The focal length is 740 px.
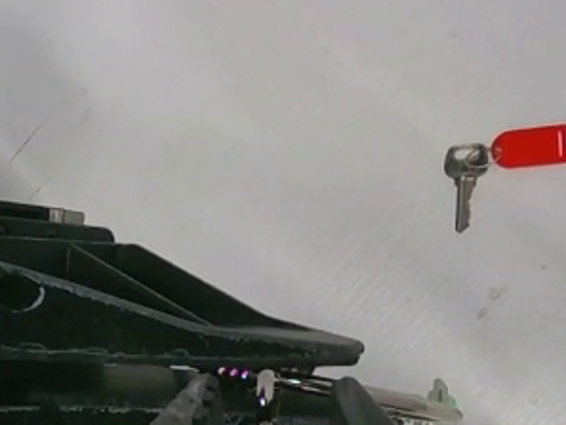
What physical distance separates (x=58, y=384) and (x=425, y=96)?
1.128 feet

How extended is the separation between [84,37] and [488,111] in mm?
317

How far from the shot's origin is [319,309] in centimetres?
43.8

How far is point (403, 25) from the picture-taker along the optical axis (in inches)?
18.88

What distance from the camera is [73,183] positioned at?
1.786 feet

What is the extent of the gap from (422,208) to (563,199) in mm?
77

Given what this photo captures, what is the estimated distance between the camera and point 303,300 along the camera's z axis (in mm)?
444

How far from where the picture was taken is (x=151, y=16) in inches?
22.25

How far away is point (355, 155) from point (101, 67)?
0.724 feet

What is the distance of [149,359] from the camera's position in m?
0.159

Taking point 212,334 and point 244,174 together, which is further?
point 244,174

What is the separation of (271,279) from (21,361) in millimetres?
302

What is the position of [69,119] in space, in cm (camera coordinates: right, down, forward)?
(-15.9, -6.9, 56.5)

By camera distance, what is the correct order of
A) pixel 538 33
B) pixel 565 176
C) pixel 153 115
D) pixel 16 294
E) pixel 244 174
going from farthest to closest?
pixel 153 115 > pixel 244 174 > pixel 538 33 > pixel 565 176 > pixel 16 294

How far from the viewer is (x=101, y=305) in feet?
0.515

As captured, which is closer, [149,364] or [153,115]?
[149,364]

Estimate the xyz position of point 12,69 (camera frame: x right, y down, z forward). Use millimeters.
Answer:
(-216, -113, 606)

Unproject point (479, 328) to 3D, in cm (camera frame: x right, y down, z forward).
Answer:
(10.7, 6.3, 39.9)

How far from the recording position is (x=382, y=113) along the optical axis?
46.5 centimetres

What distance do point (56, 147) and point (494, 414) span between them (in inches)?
14.47

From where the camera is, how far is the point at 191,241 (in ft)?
1.603

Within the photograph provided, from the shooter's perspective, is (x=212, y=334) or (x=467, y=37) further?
(x=467, y=37)

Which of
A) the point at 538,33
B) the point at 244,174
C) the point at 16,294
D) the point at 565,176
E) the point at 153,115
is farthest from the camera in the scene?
the point at 153,115
